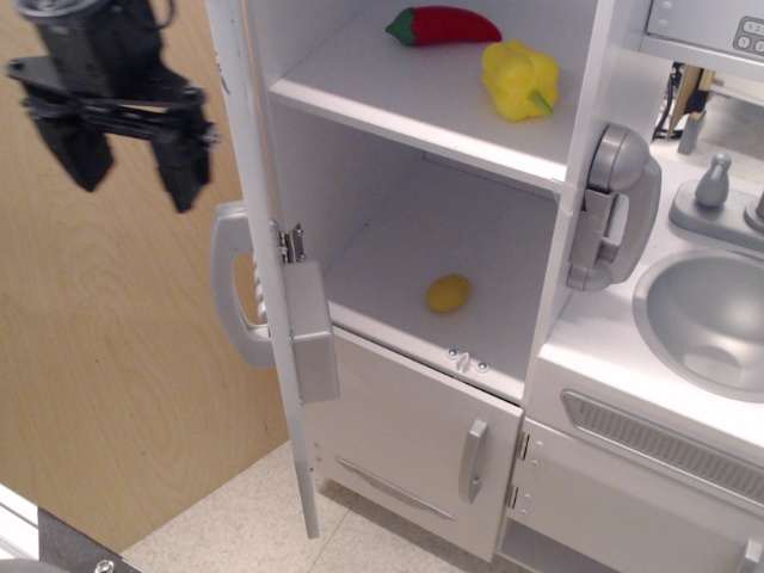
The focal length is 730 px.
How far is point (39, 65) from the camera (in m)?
0.341
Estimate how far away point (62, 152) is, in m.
0.360
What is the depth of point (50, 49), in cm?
31.1
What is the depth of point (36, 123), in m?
0.349
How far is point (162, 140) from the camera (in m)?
0.329
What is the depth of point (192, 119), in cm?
32.8
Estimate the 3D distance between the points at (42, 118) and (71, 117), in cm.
1.3
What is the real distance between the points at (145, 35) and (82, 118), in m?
0.053
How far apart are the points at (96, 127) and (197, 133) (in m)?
0.057
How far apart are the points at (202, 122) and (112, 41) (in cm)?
4.9
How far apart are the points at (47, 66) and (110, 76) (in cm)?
4.8
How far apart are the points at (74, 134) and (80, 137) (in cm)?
0.7
